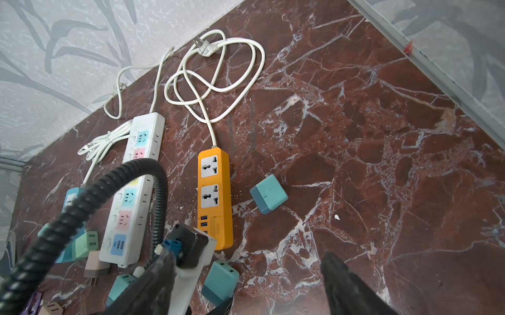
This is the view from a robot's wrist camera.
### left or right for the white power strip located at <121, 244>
Left.

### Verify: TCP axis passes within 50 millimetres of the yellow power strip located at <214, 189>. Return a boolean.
False

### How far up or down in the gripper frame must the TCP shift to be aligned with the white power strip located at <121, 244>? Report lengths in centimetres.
20.3 centimetres down.

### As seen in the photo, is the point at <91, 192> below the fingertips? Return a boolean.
False.

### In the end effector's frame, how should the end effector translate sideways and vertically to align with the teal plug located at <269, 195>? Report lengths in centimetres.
3.8 centimetres right, 7.8 centimetres down.

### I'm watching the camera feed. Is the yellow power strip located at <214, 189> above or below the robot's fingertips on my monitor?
Above.

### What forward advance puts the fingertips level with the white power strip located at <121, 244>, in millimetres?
About 175 millimetres.

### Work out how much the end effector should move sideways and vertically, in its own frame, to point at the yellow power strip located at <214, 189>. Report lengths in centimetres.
4.9 centimetres left, 9.3 centimetres down.

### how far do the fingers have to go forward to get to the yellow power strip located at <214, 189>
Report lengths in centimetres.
About 18.7 centimetres.

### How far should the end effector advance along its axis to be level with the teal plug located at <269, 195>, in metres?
About 0.153 metres.

